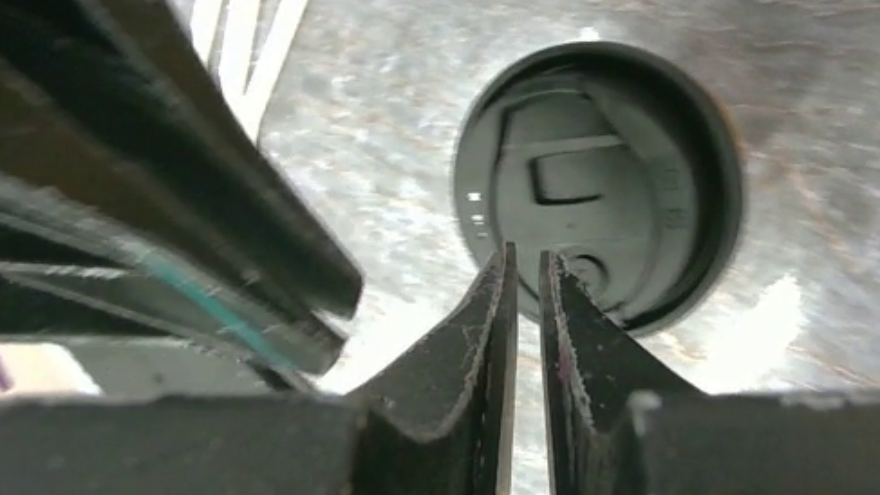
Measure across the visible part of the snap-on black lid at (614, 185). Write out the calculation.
Real size ≈ 8.2 cm
Edge pixels: (455, 164), (741, 203)
Size in pixels = √((741 - 455)² + (203 - 164)²) = 289 px
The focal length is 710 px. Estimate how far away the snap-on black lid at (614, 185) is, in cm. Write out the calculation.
Depth = focal length · real size / size in pixels = 710 · 8.2 / 289 = 20.1 cm
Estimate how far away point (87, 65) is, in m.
0.105
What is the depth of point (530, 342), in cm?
33.1
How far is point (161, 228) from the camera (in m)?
0.105
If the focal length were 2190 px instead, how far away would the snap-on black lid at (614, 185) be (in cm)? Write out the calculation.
Depth = focal length · real size / size in pixels = 2190 · 8.2 / 289 = 62.1 cm
